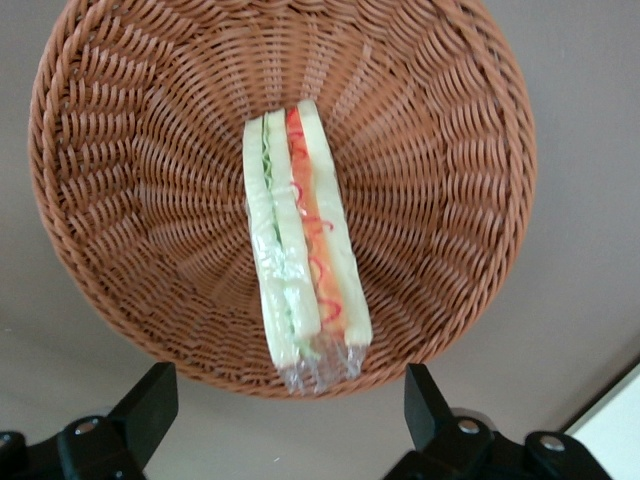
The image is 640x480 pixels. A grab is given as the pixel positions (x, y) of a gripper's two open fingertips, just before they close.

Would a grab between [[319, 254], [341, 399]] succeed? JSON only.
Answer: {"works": false, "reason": "slips"}

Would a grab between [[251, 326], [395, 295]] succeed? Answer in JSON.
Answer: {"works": true}

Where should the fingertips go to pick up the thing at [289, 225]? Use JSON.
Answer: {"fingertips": [[238, 307], [397, 295]]}

